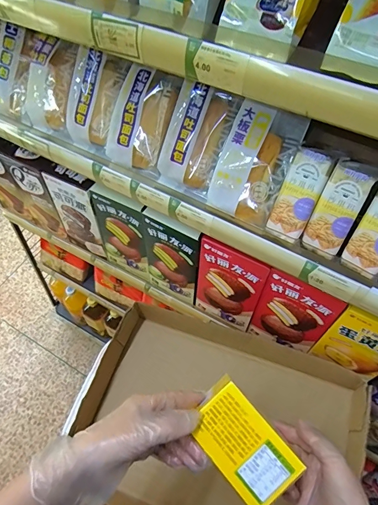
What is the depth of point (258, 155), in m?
0.435
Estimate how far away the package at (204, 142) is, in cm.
48.9
